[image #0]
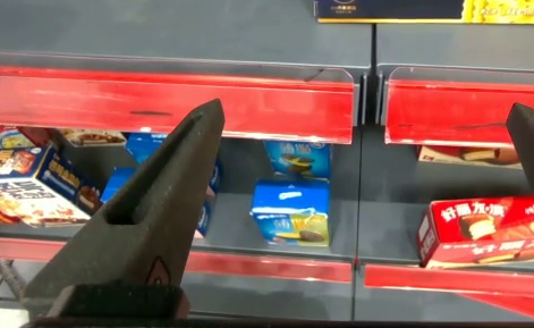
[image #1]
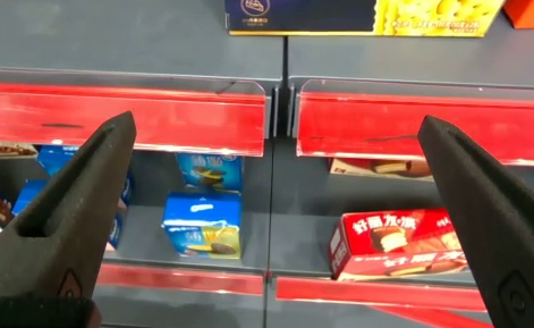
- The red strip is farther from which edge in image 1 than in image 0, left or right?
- Right
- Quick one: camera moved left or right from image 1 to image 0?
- Left
